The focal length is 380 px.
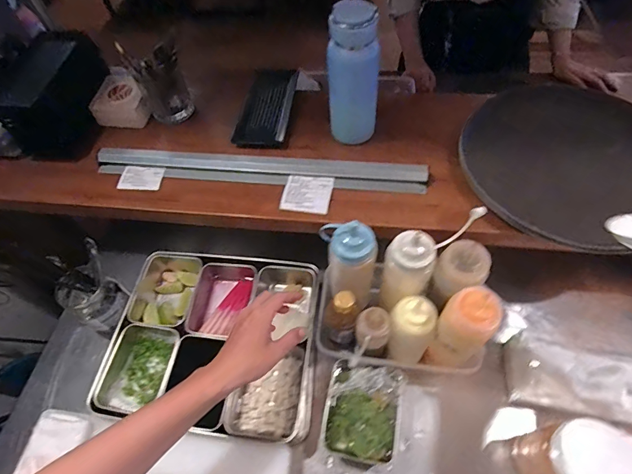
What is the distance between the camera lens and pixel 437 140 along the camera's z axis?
676mm

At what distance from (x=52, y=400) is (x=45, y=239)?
57.6 cm

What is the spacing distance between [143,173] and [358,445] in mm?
592

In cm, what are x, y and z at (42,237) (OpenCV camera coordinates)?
(-76.9, 0.0, 107.3)

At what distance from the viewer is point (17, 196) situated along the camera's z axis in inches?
29.28

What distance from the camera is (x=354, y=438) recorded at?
0.58m

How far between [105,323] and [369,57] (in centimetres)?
64.1

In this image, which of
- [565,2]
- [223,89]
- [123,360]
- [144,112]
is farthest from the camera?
[223,89]

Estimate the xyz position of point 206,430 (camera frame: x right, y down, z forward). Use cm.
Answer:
(-16.1, 28.4, 56.0)

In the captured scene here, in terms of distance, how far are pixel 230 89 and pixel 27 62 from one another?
0.71 m

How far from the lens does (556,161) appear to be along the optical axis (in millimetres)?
644

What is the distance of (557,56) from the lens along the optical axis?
1.13 m

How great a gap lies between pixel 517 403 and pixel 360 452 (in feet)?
0.83

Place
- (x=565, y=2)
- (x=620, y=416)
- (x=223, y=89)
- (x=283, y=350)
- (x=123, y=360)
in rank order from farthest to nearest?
1. (x=223, y=89)
2. (x=565, y=2)
3. (x=123, y=360)
4. (x=620, y=416)
5. (x=283, y=350)

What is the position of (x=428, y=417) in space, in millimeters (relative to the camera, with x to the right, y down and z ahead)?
(176, 283, 599)

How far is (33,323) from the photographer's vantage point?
1.20 metres

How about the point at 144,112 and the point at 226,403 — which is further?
the point at 144,112

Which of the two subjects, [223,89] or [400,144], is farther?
[223,89]

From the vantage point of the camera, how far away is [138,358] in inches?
26.87

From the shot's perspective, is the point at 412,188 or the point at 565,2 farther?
the point at 565,2

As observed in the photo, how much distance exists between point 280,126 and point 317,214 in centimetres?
21.4

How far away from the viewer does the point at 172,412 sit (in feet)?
1.37

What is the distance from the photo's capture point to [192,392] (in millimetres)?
434
